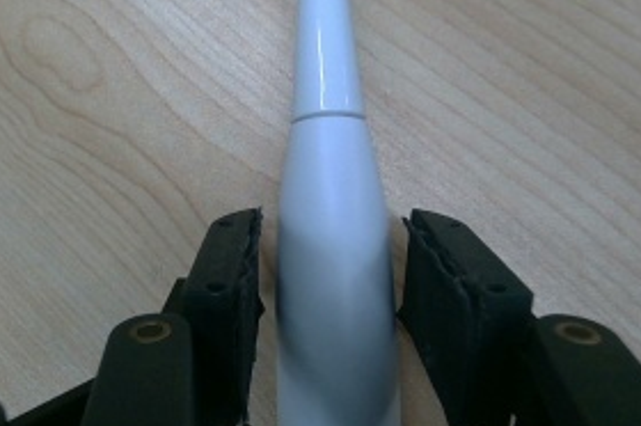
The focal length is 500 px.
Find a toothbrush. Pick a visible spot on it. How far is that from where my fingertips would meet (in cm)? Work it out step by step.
Where the fingertips would meet: pixel (331, 246), depth ≈ 11.2 cm
Toothbrush: pixel (335, 296), depth ≈ 8.4 cm
Forward = object depth − fingertip depth = 8.4 − 11.2 = -2.8 cm
Right of the fingertips ≈ -0.2 cm
Down from the fingertips ≈ 0.7 cm
Straight-line distance = √(forward² + right² + down²) = √((-2.8)² + (-0.2)² + 0.7²) = 2.9 cm
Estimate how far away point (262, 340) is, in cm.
9.8
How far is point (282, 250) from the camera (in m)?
0.089
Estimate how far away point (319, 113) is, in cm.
8.8
